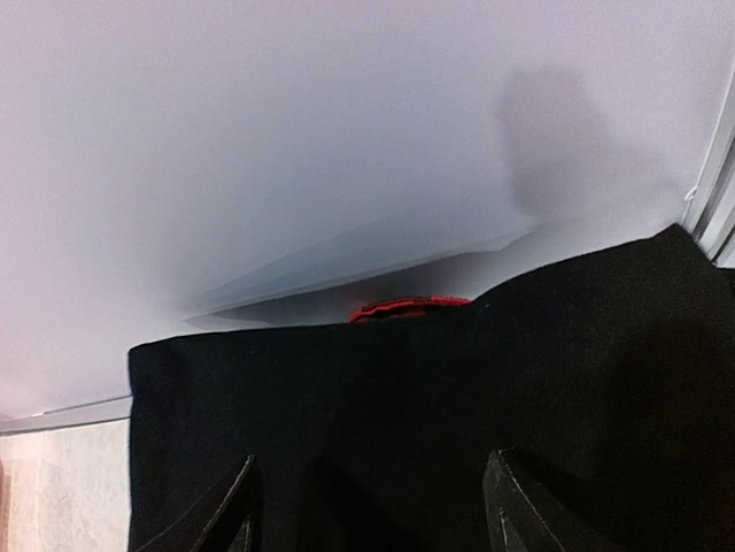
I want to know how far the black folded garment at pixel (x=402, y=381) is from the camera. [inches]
~5.3 inches
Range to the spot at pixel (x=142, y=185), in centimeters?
~11.9 centimeters
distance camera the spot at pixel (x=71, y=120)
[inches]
~3.5 inches
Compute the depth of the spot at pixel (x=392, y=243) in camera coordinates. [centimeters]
~16.9 centimeters
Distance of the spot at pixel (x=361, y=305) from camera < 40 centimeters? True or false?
true
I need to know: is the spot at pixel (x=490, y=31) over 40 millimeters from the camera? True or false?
true
